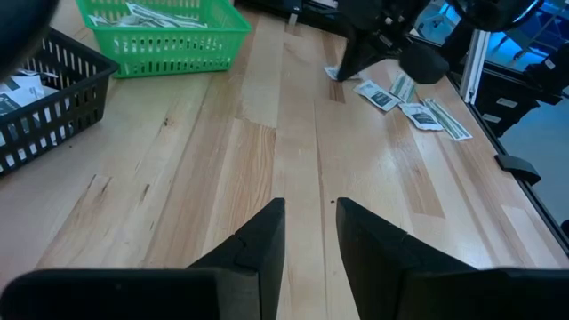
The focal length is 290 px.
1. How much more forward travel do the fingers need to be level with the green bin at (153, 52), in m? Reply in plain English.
The green bin at (153, 52) is 0.199 metres ahead.
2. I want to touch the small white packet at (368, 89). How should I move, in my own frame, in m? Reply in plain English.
Travel 0.108 metres to the right, 0.013 metres up and 0.332 metres forward.
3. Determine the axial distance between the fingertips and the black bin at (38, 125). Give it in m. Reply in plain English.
0.083 metres.
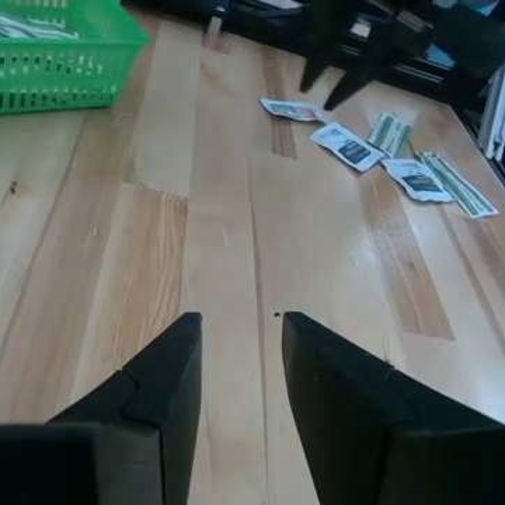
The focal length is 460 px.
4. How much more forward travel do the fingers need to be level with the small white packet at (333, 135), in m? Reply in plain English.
The small white packet at (333, 135) is 0.333 metres ahead.
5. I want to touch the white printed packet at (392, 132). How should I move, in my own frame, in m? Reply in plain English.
Travel 0.178 metres to the right, 0.018 metres up and 0.375 metres forward.
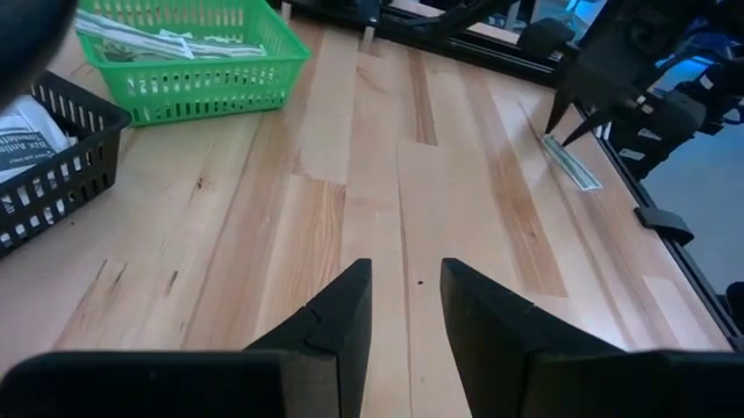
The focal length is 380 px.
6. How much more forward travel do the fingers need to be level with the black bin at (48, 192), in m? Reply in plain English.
The black bin at (48, 192) is 0.085 metres ahead.
